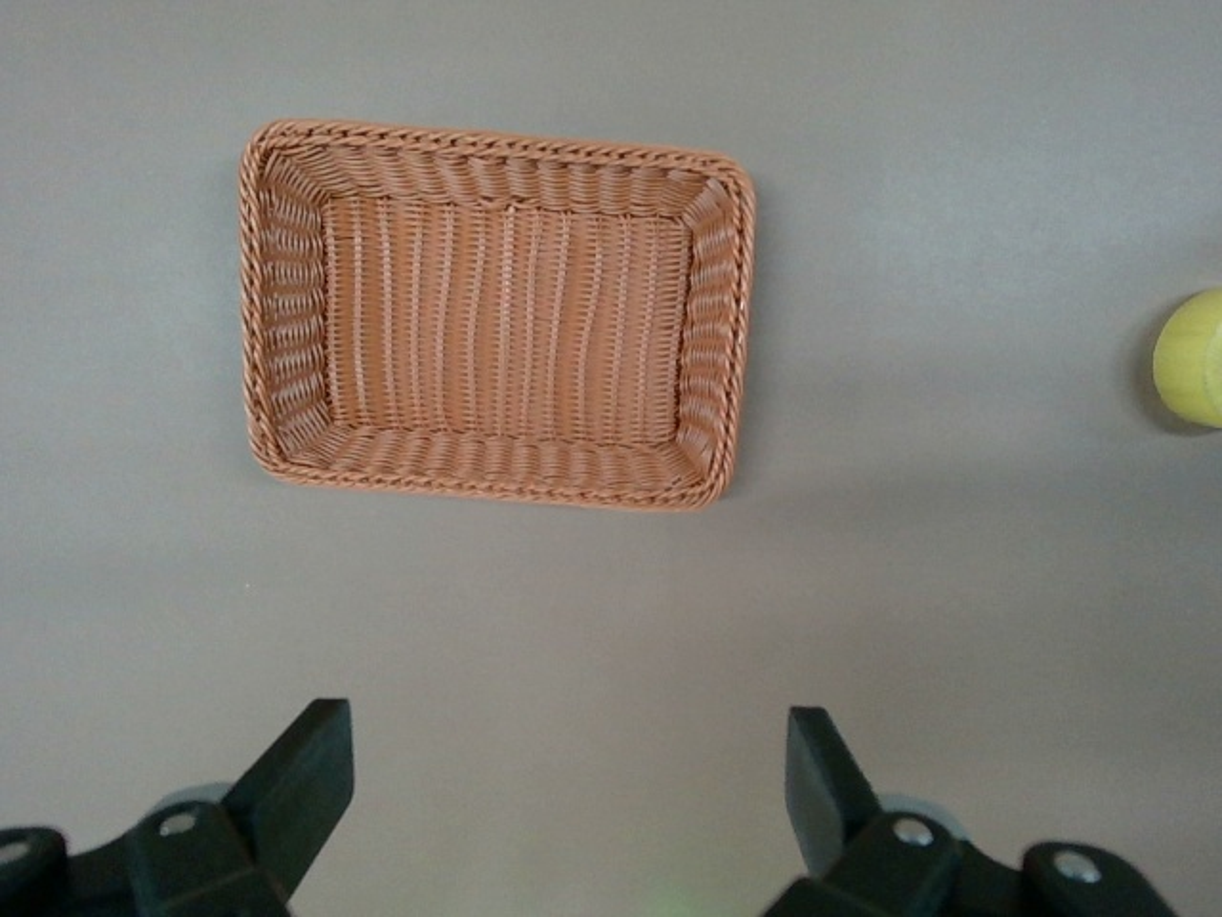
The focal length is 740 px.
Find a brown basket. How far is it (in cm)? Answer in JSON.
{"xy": [503, 316], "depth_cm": 56.1}
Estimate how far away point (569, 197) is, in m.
0.53
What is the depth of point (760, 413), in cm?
58.1
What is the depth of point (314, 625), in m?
0.61
